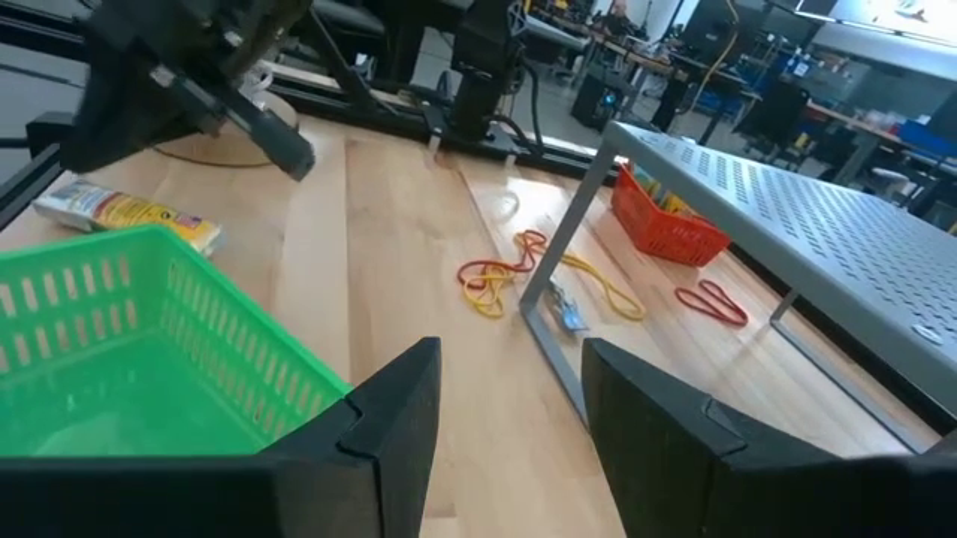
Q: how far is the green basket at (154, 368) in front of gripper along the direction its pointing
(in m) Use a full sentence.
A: The along-axis distance from the fingertips to the green basket works out to 0.105 metres.
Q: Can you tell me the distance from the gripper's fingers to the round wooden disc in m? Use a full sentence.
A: The round wooden disc lies roughly 0.391 metres from the fingertips.
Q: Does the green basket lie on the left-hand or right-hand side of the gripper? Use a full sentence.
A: Measured against the claw, the green basket lies left.
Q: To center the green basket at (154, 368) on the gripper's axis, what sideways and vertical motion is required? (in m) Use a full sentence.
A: Aligning the claw with the green basket at (154, 368) in the gripper frame takes 0.165 metres left and 0.069 metres down.
